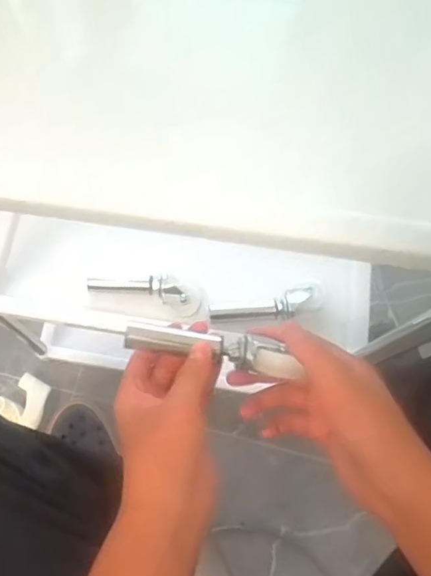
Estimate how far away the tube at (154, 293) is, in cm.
56.6
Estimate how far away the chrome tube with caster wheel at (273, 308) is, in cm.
55.2
